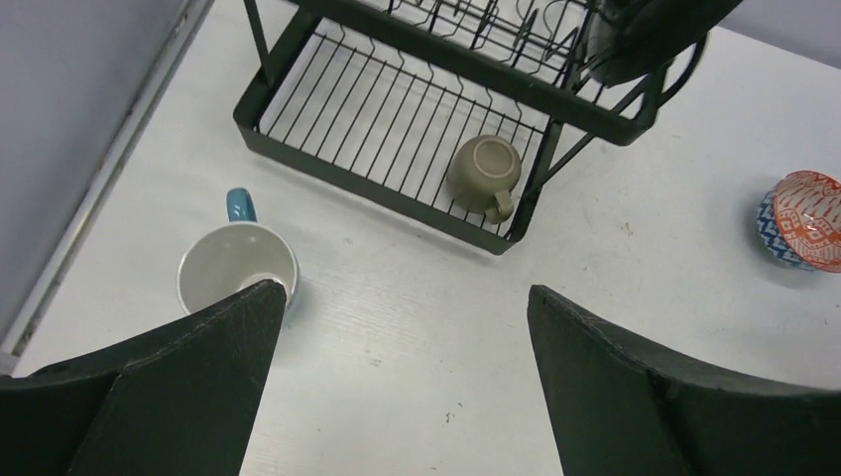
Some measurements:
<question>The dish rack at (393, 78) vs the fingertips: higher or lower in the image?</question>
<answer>Higher.</answer>
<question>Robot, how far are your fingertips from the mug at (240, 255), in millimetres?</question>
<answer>Approximately 233 mm.</answer>
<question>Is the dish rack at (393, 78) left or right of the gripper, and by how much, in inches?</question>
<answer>Left: 1.1 in.</answer>
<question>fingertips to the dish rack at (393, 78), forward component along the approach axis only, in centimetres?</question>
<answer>Approximately 35.9 cm.</answer>
